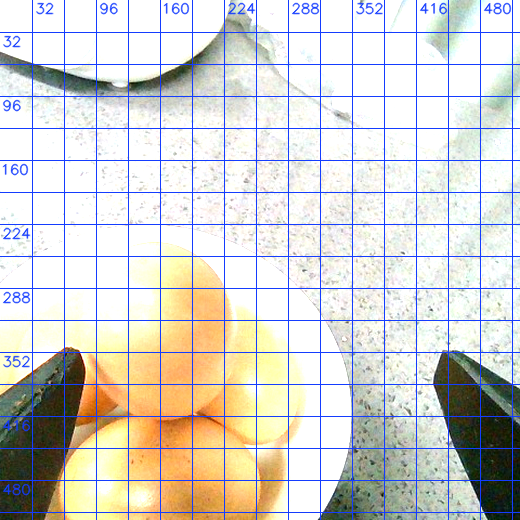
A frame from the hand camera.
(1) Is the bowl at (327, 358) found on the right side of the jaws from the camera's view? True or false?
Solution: true
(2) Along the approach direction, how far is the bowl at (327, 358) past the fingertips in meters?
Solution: 0.035
